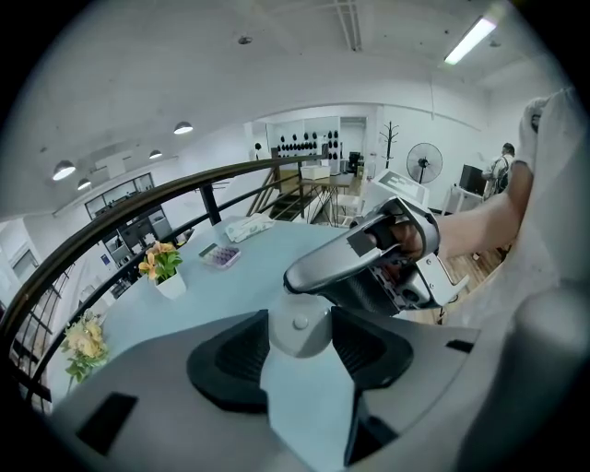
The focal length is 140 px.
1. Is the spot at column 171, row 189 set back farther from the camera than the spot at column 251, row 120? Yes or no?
no
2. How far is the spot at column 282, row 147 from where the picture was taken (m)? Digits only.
4.450
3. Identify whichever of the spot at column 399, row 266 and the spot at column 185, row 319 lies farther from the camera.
spot at column 185, row 319
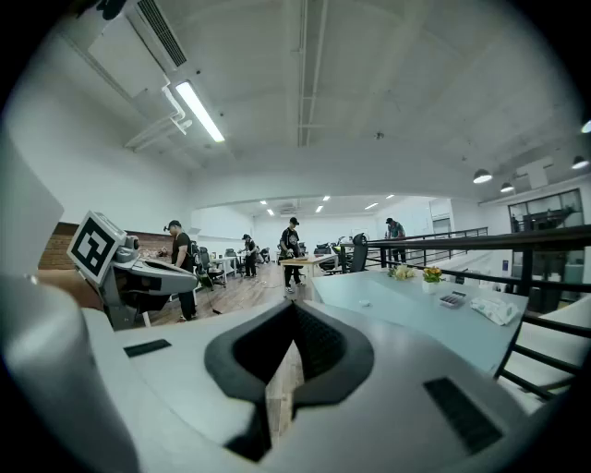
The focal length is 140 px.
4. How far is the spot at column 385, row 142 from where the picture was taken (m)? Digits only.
2.747
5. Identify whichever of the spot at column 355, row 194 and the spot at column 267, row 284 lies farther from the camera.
spot at column 267, row 284
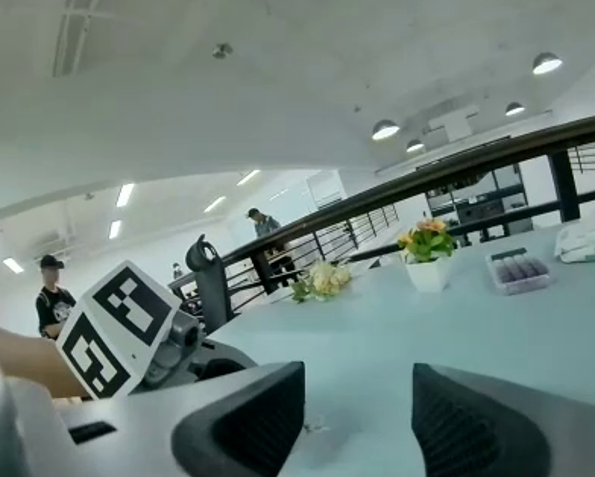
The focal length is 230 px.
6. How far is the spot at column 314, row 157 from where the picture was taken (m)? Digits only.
4.318
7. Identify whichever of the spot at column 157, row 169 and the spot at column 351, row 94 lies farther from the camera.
spot at column 351, row 94
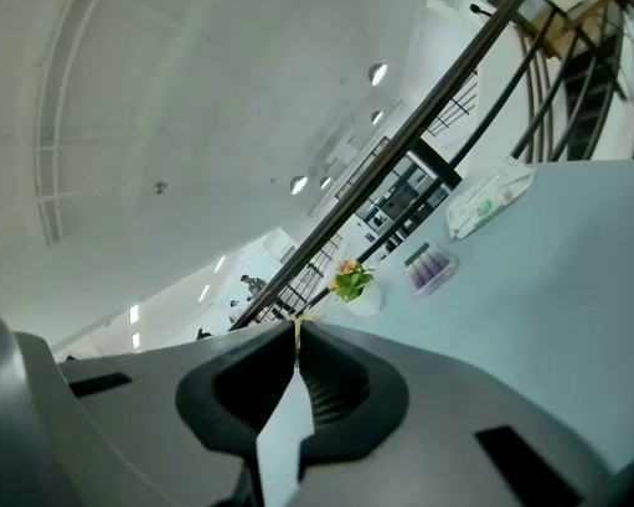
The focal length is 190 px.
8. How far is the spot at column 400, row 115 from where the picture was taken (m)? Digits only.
4.880
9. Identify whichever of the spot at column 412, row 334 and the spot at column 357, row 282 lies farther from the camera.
spot at column 357, row 282
